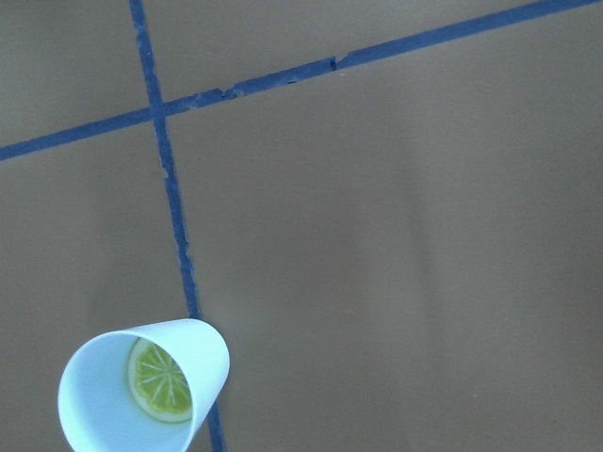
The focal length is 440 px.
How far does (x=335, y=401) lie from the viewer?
0.288 metres

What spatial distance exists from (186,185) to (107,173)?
60mm

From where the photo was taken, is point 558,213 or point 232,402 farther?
point 232,402

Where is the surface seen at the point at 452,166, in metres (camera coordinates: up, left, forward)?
(0.037, -0.096, 0.278)

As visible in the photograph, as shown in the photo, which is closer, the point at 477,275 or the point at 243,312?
the point at 477,275

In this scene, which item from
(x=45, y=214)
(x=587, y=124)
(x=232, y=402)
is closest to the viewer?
(x=587, y=124)

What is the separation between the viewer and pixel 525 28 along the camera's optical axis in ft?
0.890

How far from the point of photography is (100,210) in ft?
1.037

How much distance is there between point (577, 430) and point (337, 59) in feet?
0.911

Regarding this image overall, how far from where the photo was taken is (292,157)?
29.4 centimetres

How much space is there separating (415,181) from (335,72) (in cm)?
9.0

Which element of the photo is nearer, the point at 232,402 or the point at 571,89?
the point at 571,89

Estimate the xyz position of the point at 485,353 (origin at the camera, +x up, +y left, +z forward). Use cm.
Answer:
(-8.1, -11.5, 27.3)

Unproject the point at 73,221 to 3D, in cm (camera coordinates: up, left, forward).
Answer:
(0.2, 16.9, 32.0)

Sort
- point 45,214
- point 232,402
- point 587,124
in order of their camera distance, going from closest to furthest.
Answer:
point 587,124 → point 232,402 → point 45,214

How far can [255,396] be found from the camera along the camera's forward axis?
29.6 centimetres

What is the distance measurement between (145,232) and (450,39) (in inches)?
9.58

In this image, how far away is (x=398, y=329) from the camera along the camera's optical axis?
282 millimetres

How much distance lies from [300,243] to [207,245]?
0.214ft

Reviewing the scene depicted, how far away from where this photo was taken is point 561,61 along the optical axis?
268 millimetres

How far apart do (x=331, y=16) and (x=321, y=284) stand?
7.07 inches

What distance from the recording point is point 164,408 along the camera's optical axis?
0.271 metres

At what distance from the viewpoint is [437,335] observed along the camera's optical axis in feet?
0.913
